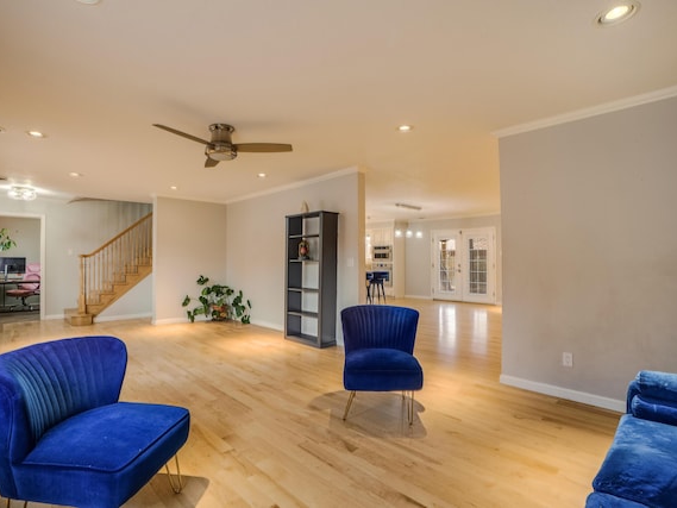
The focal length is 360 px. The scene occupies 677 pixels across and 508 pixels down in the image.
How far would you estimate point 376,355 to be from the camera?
9.69 ft

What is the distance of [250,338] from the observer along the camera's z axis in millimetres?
5823

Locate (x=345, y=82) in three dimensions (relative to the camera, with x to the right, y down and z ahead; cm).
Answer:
(5, -128, 268)

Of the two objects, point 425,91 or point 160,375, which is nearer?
point 425,91

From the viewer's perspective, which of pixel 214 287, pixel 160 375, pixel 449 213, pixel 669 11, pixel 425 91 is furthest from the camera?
pixel 449 213

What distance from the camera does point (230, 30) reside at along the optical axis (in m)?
2.05

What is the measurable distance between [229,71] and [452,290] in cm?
965

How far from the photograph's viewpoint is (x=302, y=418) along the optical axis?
9.54 ft

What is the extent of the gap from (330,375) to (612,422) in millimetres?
2496

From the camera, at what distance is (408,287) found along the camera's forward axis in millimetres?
11782

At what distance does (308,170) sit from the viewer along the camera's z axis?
5.29 m

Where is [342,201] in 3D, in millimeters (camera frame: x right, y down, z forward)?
(47, -781, 5363)

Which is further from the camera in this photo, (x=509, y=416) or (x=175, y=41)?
(x=509, y=416)

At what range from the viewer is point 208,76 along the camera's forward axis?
2.57 metres

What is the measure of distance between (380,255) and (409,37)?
10052 mm

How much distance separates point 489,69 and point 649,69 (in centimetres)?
111

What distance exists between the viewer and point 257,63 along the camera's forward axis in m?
2.41

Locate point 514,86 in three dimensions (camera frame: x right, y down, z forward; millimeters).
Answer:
(1336, -1276, 2773)

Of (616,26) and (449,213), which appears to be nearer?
(616,26)

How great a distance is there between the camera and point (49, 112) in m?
3.12

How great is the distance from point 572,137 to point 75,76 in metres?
4.09

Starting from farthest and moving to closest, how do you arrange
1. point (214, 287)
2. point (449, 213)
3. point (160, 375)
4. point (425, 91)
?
point (449, 213)
point (214, 287)
point (160, 375)
point (425, 91)

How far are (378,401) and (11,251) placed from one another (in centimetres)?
1081
